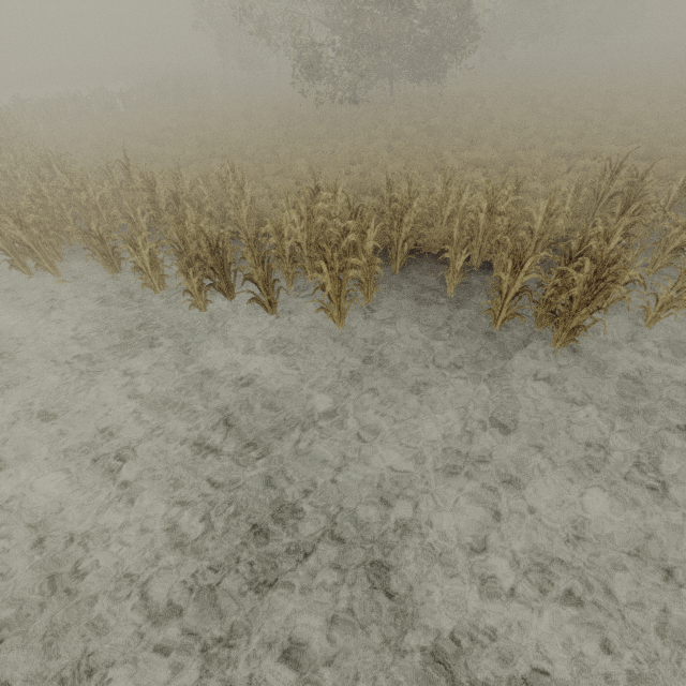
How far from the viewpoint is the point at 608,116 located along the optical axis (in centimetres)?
1781

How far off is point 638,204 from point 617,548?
612 centimetres

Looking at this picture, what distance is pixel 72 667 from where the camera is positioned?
3.43 meters

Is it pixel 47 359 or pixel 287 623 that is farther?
pixel 47 359

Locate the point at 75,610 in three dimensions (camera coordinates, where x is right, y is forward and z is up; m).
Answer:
(-2.93, 3.76, -2.93)

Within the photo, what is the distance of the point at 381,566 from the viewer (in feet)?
12.9

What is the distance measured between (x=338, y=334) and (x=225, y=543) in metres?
3.90

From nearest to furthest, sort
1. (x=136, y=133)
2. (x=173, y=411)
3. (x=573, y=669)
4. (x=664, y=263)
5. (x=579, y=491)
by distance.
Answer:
(x=573, y=669) → (x=579, y=491) → (x=173, y=411) → (x=664, y=263) → (x=136, y=133)

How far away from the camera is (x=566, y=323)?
18.7ft

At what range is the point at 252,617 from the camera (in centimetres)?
364

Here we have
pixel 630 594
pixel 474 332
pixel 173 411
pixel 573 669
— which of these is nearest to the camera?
pixel 573 669

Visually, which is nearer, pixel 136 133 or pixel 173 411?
pixel 173 411

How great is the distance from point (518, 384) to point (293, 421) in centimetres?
374

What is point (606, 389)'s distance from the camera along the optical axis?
18.2 ft

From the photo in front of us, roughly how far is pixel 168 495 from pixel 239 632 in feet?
6.28

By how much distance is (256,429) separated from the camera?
17.4ft

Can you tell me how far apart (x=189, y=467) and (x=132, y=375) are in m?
2.45

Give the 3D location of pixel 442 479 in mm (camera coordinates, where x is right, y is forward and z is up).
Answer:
(1330, 4602, -1833)

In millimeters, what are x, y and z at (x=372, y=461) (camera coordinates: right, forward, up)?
(416, 4836, -1670)

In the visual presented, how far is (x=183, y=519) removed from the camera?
4395 mm

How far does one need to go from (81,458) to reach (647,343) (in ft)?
31.6

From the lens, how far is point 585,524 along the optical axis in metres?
4.14
